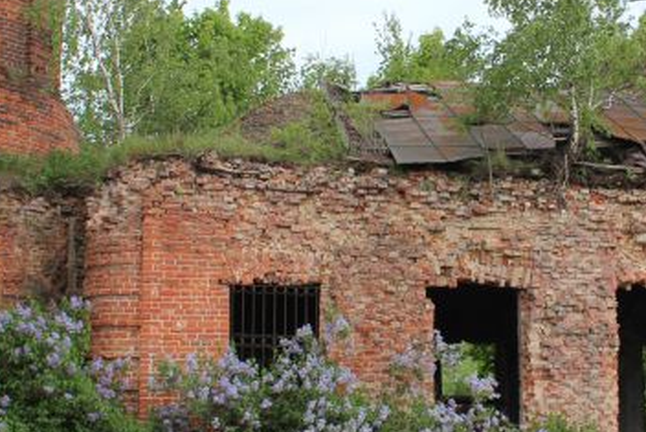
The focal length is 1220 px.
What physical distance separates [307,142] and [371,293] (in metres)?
1.71

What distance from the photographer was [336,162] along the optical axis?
40.9 ft

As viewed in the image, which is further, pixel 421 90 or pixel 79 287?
pixel 421 90

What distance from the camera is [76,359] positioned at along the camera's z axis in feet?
36.2

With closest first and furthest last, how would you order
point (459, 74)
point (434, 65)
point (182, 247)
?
point (182, 247) → point (459, 74) → point (434, 65)

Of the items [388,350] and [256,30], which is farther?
[256,30]

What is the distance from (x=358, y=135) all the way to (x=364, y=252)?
1502 millimetres

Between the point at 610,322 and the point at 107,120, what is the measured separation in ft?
22.0

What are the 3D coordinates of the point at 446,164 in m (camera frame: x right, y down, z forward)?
(1.30, -0.54, 12.79)

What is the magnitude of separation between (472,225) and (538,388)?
180 cm

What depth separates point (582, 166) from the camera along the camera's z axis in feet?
42.7

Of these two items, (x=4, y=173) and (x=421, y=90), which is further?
(x=421, y=90)

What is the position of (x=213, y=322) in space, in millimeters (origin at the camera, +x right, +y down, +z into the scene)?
(-1024, 1003, 11847)

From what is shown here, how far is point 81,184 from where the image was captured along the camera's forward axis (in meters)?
12.8

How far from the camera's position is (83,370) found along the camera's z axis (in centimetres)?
1096

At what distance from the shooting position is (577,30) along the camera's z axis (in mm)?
13106

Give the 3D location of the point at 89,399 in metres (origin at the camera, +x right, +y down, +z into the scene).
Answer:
(-1.96, 1.54, 10.68)

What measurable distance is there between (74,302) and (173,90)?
4268 millimetres

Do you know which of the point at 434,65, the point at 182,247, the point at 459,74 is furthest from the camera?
the point at 434,65

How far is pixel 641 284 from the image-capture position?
1309 centimetres

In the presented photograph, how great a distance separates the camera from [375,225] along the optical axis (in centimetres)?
1247

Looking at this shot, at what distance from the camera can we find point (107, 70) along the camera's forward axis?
14620 millimetres

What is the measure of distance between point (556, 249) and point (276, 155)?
3139 millimetres
